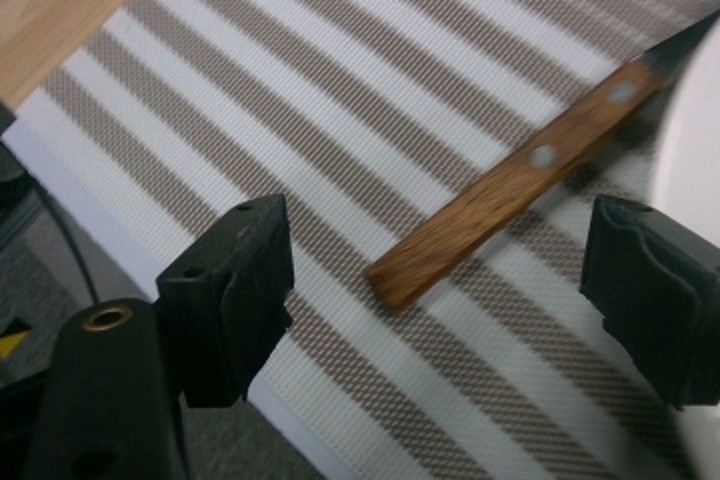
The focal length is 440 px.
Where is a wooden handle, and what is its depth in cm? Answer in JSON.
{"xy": [421, 261], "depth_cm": 13.2}
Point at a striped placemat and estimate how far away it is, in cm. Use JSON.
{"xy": [347, 105], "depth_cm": 15.7}
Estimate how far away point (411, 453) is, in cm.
12.5
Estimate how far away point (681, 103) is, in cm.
10.3
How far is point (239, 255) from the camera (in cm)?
7.8
